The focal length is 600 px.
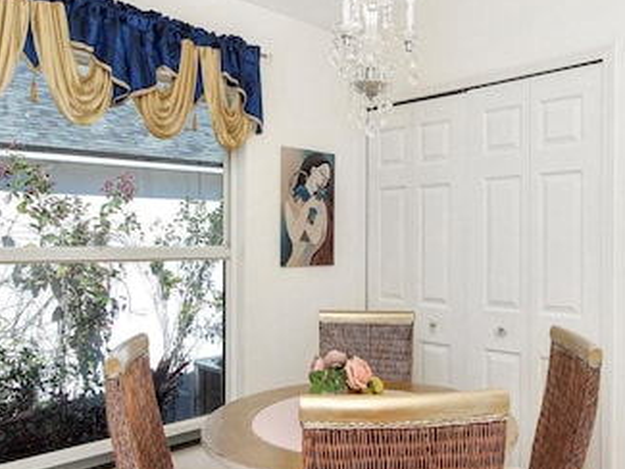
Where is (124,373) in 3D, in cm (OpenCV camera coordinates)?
(-48, 37, 164)

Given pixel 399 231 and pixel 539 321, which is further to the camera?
pixel 399 231

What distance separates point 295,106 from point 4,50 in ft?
4.49

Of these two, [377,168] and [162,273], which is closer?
[162,273]

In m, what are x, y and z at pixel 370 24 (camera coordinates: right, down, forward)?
(0.18, -0.62, 1.86)

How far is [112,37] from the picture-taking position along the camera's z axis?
254cm

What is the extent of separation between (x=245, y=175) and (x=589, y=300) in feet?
5.58

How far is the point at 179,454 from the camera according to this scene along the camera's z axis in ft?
9.19

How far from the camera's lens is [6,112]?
8.07 ft

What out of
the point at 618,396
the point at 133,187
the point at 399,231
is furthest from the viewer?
the point at 399,231

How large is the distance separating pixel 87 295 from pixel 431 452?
1.88m

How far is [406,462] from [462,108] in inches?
86.3

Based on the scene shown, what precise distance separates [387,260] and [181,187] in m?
1.15

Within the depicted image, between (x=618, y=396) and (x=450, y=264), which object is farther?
(x=450, y=264)

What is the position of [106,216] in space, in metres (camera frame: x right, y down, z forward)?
(-0.84, -0.07, 2.68)

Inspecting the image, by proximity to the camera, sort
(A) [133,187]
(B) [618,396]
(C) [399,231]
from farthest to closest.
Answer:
1. (C) [399,231]
2. (A) [133,187]
3. (B) [618,396]

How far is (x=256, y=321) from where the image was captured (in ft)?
10.0

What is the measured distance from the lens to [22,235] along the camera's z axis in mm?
2462

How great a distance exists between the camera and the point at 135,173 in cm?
279

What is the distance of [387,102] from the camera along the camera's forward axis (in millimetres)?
1987

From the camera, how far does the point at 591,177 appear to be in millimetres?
2422

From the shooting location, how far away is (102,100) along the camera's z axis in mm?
2487

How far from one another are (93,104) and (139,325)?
3.09 feet
